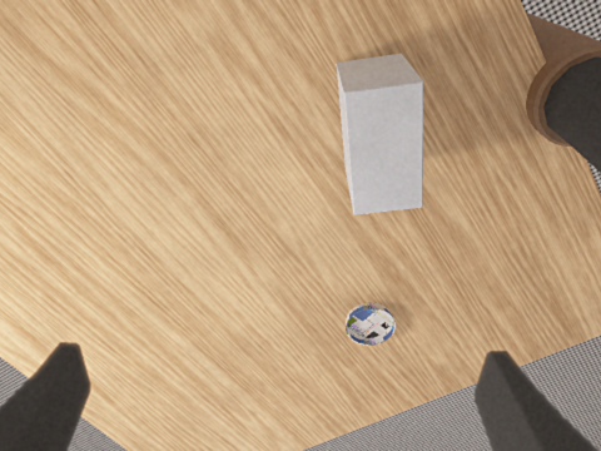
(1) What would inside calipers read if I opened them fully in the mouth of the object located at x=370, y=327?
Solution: 57 mm
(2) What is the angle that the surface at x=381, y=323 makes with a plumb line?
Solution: 90 degrees
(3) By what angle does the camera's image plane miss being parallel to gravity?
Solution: 58 degrees
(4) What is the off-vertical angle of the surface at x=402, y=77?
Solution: 0 degrees
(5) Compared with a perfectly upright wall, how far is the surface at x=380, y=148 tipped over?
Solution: 90 degrees
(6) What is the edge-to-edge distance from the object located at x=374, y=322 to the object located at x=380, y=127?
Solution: 177 mm
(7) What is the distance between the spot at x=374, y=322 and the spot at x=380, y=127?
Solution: 299 mm
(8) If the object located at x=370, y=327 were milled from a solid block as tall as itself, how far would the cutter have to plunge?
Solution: 10 mm
